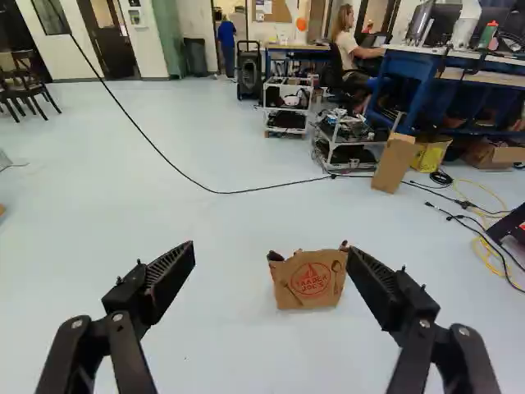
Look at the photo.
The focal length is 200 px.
[request] Planning a pinch grasp: is the brown paper bag located at (308, 279) narrower than the 0.8 meters finger gap? (Y/N)
[reply] Y.
[request] What's the depth to the brown paper bag located at (308, 279)? Round it.
[reply] 0.87 meters.
